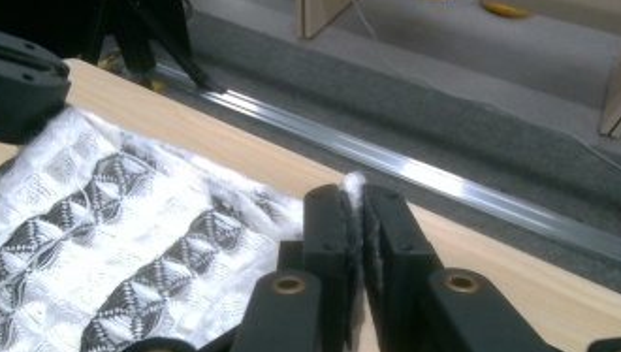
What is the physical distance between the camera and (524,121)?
141.1 centimetres

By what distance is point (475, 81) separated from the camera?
155.1 cm

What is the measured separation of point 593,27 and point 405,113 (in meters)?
0.59

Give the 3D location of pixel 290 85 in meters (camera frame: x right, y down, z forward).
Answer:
(-0.073, -0.335, 1.536)

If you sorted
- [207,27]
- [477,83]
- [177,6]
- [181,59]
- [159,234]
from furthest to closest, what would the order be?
[207,27], [477,83], [181,59], [177,6], [159,234]

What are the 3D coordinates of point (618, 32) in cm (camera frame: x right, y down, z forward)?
(88.3, -41.0, 117.7)

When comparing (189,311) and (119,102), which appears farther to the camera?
(119,102)

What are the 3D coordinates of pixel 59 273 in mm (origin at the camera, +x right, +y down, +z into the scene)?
(-68, 27, 110)

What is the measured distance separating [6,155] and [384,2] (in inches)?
72.40

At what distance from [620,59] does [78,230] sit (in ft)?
6.32

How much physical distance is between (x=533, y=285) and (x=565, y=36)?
1.82 meters

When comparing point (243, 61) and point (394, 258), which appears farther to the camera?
point (243, 61)

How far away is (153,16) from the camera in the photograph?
137.7cm

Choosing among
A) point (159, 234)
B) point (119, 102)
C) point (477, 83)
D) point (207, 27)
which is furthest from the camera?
point (207, 27)

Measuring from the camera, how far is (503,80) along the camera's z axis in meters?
1.56

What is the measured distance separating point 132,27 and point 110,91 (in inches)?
41.72

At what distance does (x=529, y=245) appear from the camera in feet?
3.63

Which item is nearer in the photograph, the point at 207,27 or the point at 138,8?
the point at 138,8

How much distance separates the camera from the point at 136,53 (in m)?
1.49

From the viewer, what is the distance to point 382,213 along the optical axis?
0.08 m

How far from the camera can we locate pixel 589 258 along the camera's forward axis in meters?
1.07

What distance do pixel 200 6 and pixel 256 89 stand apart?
2.295 ft

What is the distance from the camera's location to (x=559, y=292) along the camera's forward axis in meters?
0.33
